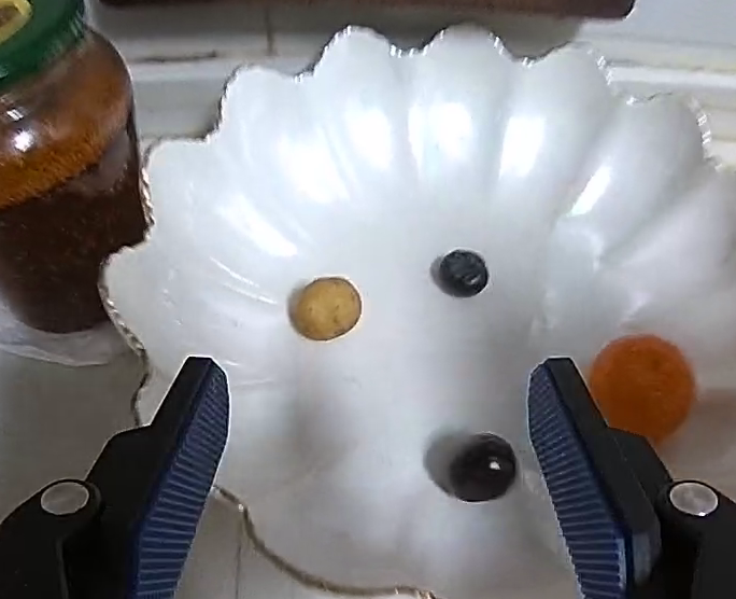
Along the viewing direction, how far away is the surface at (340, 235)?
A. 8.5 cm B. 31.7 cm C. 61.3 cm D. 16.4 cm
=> B
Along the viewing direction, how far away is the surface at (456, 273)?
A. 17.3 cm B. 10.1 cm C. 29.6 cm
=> C
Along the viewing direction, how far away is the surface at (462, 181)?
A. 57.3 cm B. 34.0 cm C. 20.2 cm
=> B
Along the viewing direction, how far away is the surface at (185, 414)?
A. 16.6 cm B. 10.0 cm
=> B
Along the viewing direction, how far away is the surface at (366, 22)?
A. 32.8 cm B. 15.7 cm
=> A
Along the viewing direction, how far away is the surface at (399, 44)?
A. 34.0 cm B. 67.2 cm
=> A
